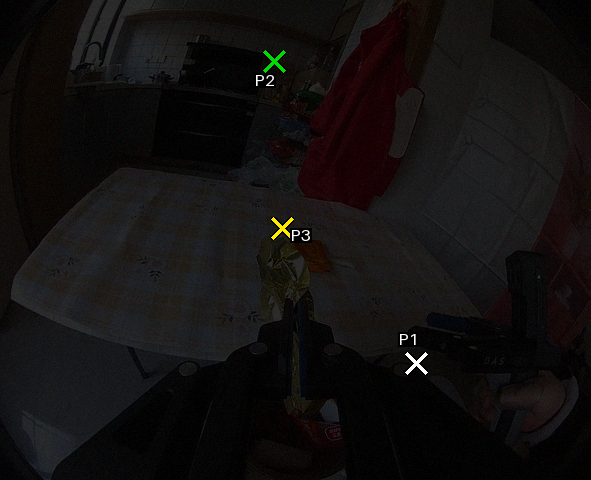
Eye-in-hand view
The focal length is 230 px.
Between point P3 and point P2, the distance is 225 cm.
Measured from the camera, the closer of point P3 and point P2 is point P3.
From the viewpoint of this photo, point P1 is 90 cm away.
